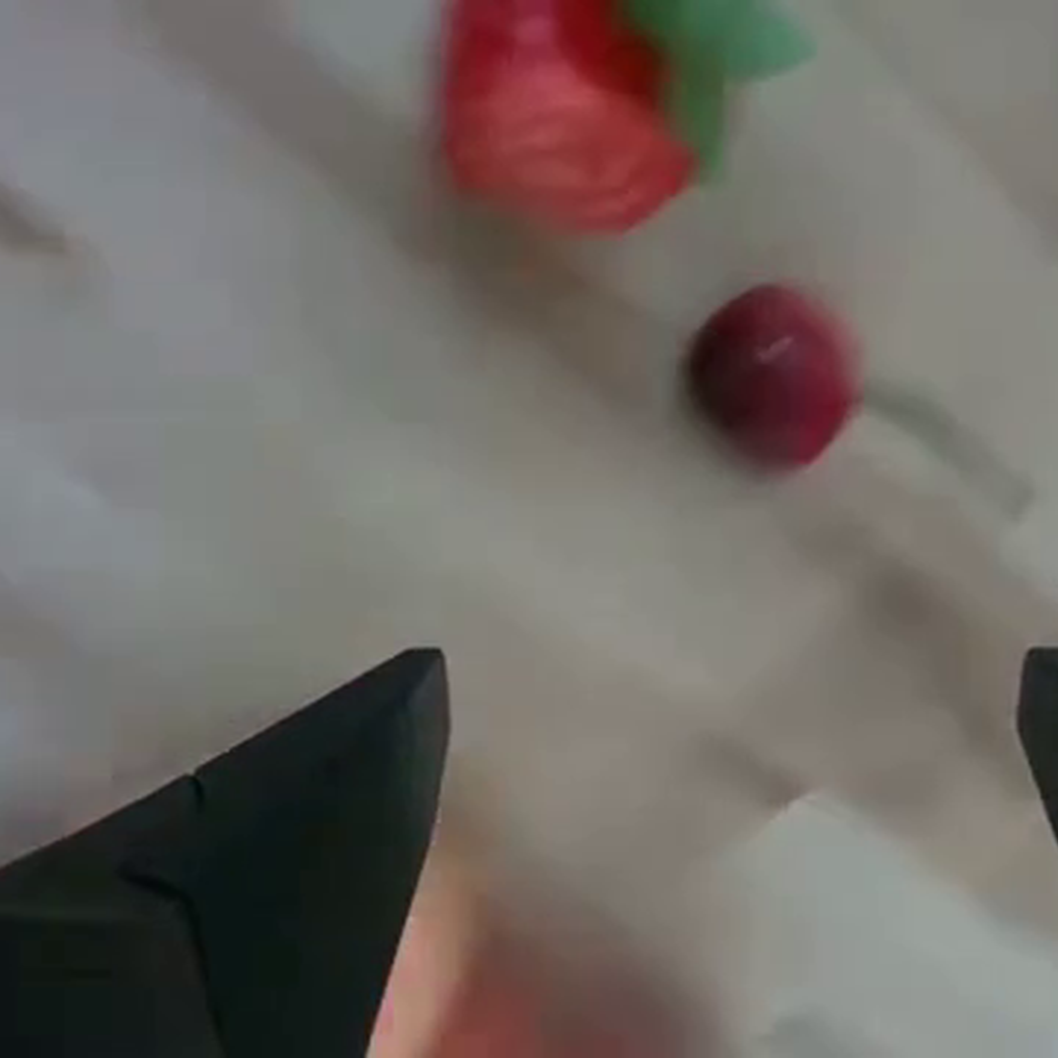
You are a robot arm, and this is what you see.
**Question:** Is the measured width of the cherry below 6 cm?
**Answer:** Yep

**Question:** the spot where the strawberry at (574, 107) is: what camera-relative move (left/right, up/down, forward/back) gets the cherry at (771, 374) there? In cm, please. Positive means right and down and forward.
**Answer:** -2.3, -2.5, -2.0

